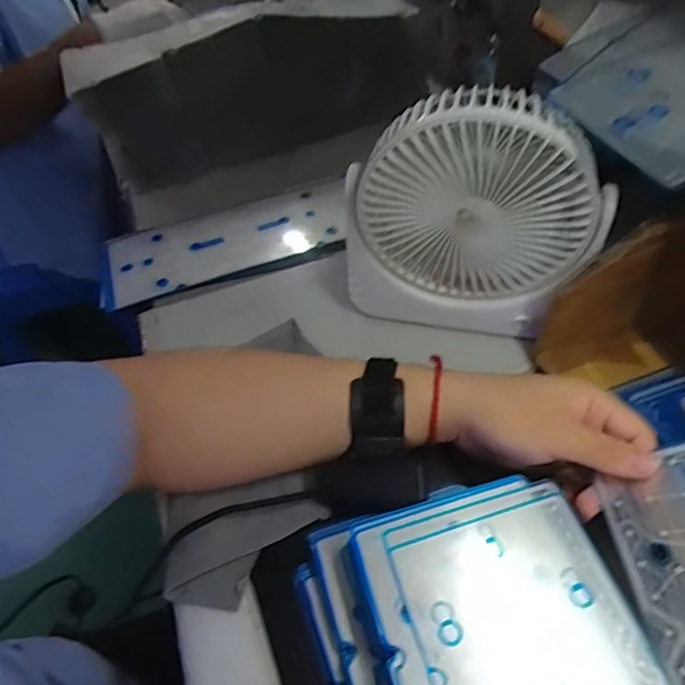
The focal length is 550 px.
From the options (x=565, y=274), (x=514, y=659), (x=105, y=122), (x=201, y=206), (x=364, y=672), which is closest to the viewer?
(x=514, y=659)

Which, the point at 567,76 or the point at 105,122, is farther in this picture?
the point at 105,122

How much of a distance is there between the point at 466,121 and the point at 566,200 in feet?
0.291

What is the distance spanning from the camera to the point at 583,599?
0.292 meters

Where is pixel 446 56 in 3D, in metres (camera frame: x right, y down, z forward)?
(0.152, -0.417, 0.800)

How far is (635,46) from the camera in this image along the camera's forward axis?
36.6 centimetres

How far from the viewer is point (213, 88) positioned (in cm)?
63.1

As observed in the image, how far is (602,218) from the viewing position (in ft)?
1.236

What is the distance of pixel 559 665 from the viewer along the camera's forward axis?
0.902 ft

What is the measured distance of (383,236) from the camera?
0.430 metres

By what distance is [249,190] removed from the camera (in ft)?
2.403

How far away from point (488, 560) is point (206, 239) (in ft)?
1.430

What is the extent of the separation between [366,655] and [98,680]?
1.103 feet

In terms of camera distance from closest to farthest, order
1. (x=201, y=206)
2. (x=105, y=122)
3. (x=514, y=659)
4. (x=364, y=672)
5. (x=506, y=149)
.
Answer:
1. (x=514, y=659)
2. (x=364, y=672)
3. (x=506, y=149)
4. (x=105, y=122)
5. (x=201, y=206)

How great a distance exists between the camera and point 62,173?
2.811 feet

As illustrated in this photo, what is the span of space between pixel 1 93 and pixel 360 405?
0.711 m

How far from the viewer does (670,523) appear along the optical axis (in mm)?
299

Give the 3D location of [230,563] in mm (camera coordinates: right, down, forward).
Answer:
(-75, 148, 367)

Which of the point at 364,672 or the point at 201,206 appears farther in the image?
the point at 201,206

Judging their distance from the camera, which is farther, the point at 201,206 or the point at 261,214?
the point at 201,206

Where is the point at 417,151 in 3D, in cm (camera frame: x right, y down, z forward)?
(5.1, -12.8, 36.8)

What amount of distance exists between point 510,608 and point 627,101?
303 mm

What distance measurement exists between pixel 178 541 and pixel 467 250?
0.994 feet
